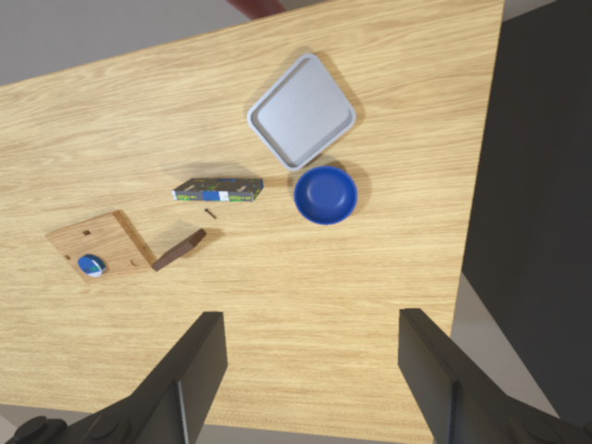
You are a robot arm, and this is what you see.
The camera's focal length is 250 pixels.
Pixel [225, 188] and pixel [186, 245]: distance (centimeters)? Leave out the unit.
11.9
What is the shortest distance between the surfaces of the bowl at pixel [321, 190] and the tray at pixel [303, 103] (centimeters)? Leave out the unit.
1.0
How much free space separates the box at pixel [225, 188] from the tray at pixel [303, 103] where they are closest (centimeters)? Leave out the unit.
3.9
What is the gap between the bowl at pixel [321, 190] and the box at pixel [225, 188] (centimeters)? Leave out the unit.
4.7
